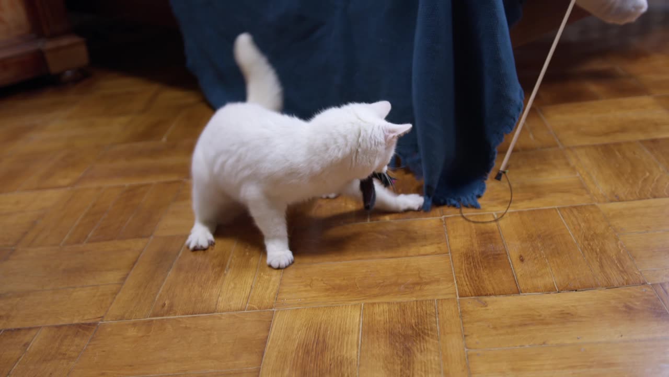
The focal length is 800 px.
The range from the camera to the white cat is 117.5 centimeters.
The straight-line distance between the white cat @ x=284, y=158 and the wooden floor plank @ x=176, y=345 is 30.8 centimeters.
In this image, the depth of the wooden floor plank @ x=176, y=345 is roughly 111.7 centimeters.
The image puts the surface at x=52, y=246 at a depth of 136.3 centimeters.
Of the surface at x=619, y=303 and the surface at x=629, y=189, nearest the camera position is the surface at x=619, y=303.
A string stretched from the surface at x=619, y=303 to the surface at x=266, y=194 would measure 53.0 centimeters.
